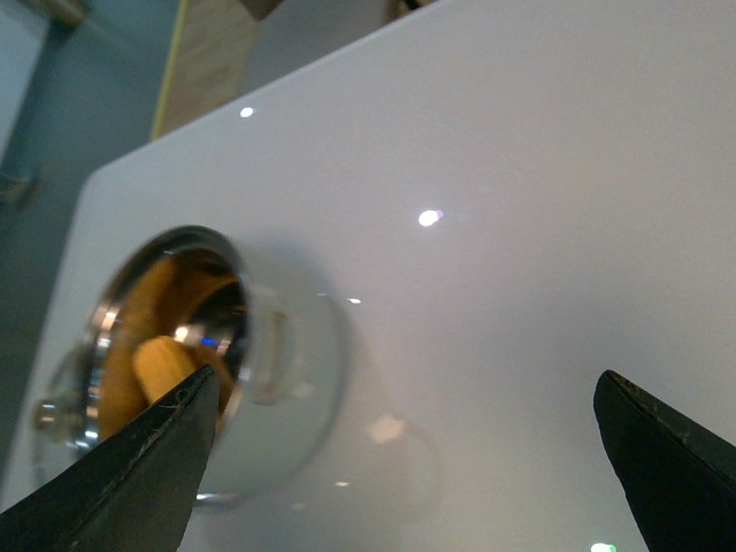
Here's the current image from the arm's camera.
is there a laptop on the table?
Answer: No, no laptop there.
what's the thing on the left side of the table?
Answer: It's a light-coloured pot with a shiny metal rim and a yellow-orange object inside.
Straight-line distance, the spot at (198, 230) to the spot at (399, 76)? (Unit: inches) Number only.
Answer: 12.6
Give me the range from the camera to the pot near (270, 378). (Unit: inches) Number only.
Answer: 13.5
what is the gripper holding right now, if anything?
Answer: The gripper isn't holding anything; its fingers are open and apart.
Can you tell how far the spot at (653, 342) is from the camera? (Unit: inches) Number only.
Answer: 12.9
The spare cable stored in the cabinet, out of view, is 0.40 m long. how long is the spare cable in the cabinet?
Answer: 0.40 m
